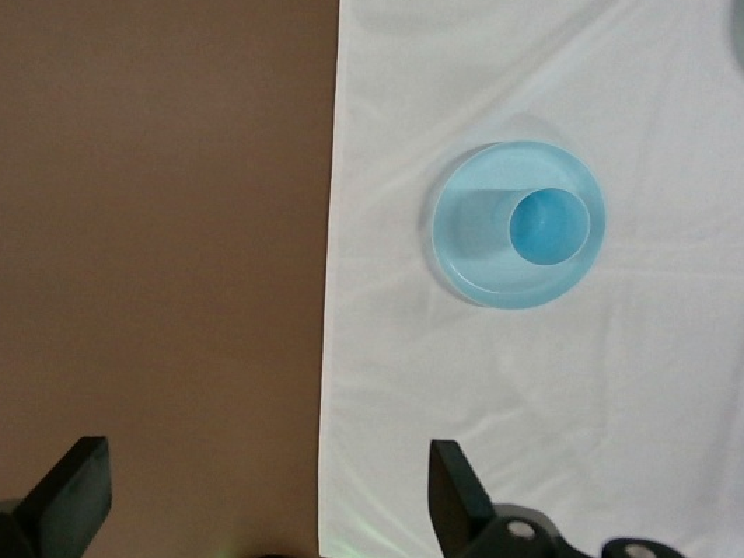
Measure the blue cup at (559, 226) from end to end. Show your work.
Actual size ≈ 7.9 cm
Edge pixels: (510, 226), (587, 226)
Apparent size = 587 - 510 = 77 px
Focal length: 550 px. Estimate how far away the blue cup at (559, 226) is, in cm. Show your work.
Distance = focal length × actual size / apparent size = 550 × 7.9 / 77 = 56.4 cm
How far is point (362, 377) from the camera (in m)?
0.651
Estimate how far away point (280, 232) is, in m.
0.618
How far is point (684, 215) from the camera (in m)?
0.586
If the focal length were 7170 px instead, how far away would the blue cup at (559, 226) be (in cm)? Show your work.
Distance = focal length × actual size / apparent size = 7170 × 7.9 / 77 = 735.6 cm
